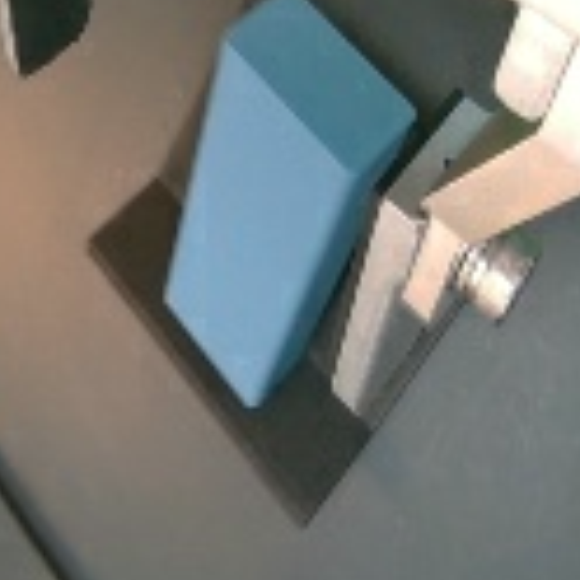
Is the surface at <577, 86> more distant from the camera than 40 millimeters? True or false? True.
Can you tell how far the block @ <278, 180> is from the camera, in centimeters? 21.4 centimeters.
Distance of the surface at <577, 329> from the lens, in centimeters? 27.0 centimeters.
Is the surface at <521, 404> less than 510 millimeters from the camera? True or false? True.
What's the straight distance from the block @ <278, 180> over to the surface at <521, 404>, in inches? 4.6 inches.
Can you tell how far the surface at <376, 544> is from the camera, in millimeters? 295 millimeters.
